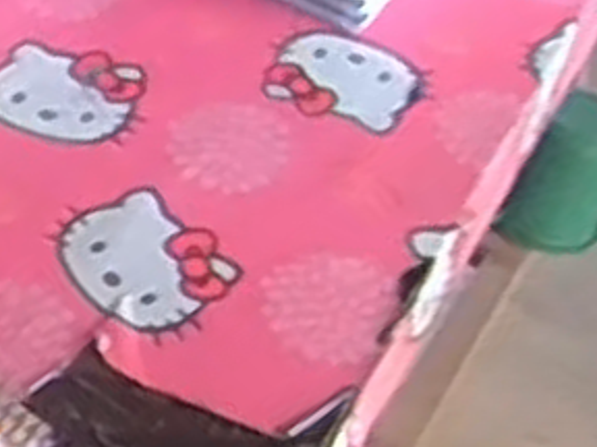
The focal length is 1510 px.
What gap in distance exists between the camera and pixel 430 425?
1690mm

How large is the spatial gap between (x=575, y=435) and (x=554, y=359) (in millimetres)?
95

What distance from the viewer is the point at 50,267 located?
0.709 m

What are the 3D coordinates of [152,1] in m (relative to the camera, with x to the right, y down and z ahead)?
(-0.085, -0.130, 0.873)

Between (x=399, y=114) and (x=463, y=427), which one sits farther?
(x=463, y=427)

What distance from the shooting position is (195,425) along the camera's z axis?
2.170 ft

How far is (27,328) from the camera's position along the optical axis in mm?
682

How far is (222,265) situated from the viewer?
728 mm

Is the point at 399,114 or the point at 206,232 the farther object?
the point at 399,114

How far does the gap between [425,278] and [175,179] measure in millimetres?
135

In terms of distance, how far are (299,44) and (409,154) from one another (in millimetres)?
100

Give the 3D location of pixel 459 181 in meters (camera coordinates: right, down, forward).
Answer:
(0.083, -0.022, 0.798)

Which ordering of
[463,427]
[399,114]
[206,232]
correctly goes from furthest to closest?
[463,427] > [399,114] > [206,232]

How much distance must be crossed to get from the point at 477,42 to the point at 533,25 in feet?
0.129

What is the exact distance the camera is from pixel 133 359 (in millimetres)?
681

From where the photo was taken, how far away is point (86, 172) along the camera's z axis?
29.86 inches

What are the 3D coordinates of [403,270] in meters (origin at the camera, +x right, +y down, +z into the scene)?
(0.051, 0.022, 0.752)

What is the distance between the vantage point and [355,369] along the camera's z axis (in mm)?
700

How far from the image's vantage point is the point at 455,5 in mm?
912

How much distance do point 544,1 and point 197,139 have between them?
10.19 inches

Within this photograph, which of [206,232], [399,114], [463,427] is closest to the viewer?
[206,232]

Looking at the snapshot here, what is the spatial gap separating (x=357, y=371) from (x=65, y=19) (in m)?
0.279
